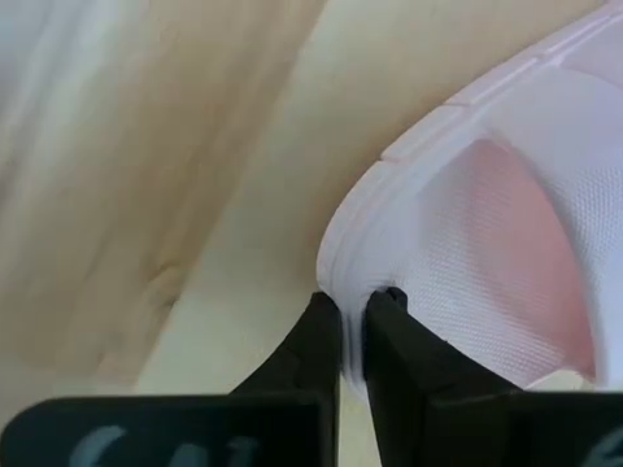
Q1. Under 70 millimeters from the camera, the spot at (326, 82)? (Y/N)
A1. N.

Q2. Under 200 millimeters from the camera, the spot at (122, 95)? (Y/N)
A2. Y.

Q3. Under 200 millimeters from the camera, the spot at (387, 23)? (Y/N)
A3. Y.

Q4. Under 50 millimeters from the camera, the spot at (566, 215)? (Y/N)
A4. N.

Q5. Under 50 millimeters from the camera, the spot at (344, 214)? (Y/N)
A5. N.

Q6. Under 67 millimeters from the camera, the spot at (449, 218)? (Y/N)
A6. N.

